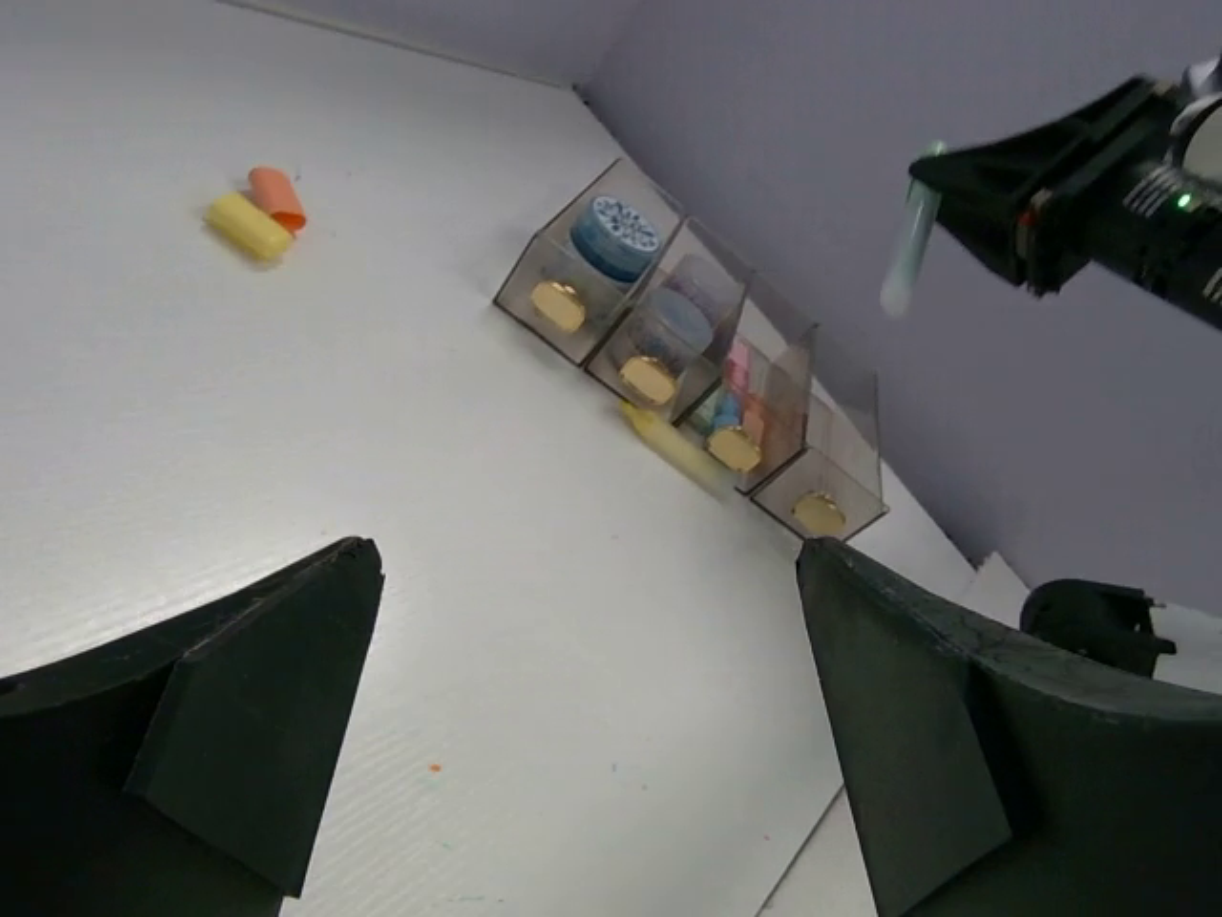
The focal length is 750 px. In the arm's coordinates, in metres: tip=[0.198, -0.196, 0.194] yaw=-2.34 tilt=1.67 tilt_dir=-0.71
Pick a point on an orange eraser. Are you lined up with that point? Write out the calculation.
Orange eraser: at (273, 191)
Where the gripper would land if lowered vertically: (305, 839)
Error right in the picture ≈ -0.121 m
Error up in the picture ≈ 0.324 m
Picture right, in the arm's axes = (cos(yaw), sin(yaw)) = (cos(-2.34), sin(-2.34)) = (-0.696, -0.718)
Picture up, in the arm's axes = (-sin(yaw), cos(yaw)) = (0.718, -0.696)
Move = error right · picture right + error up · picture up = -0.121 · (-0.696, -0.718) + 0.324 · (0.718, -0.696) = (0.317, -0.139) m
New position = tip + move = (0.198, -0.196) + (0.317, -0.139) = (0.515, -0.335) m
Distance to move = √(0.317² + (-0.139)²) = 0.346 m
Lined up (within 0.02 m)? 0.346 ≥ 0.02, so no
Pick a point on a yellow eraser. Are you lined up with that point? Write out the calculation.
Yellow eraser: at (235, 218)
Where the gripper would land if lowered vertically: (305, 839)
Error right in the picture ≈ -0.129 m
Error up in the picture ≈ 0.289 m
Picture right, in the arm's axes = (cos(yaw), sin(yaw)) = (cos(-2.34), sin(-2.34)) = (-0.696, -0.718)
Picture up, in the arm's axes = (-sin(yaw), cos(yaw)) = (0.718, -0.696)
Move = error right · picture right + error up · picture up = -0.129 · (-0.696, -0.718) + 0.289 · (0.718, -0.696) = (0.297, -0.109) m
New position = tip + move = (0.198, -0.196) + (0.297, -0.109) = (0.495, -0.305) m
Distance to move = √(0.297² + (-0.109)²) = 0.316 m
Lined up (within 0.02 m)? 0.316 ≥ 0.02, so no
